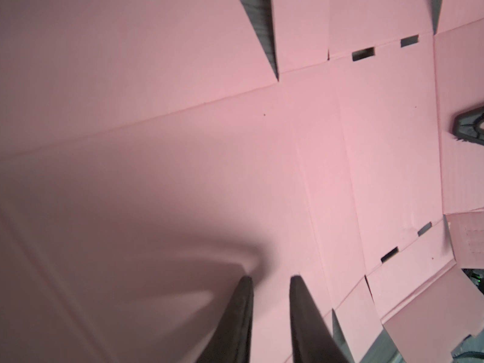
Identify whether the pink sheet at column 79, row 68 is left or right of the gripper in the image.
[a] right [b] left
b
For the hand to aim right at the pink sheet at column 79, row 68, up or down according to its camera?
[a] down [b] up
b
